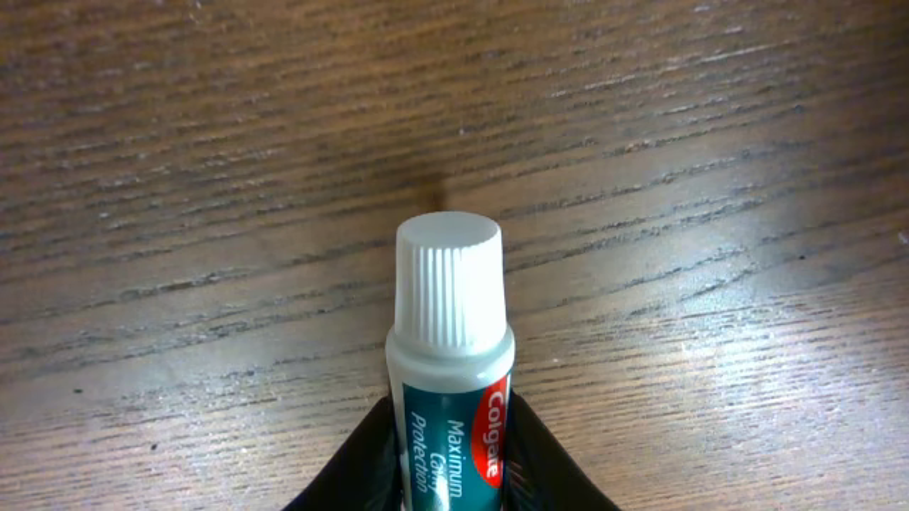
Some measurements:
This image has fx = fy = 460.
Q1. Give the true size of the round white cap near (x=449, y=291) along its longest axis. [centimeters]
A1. 2.3 cm

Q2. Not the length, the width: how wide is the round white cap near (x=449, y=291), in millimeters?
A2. 16 mm

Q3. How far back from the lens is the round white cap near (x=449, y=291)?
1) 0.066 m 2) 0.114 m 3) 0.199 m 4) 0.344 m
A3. 1

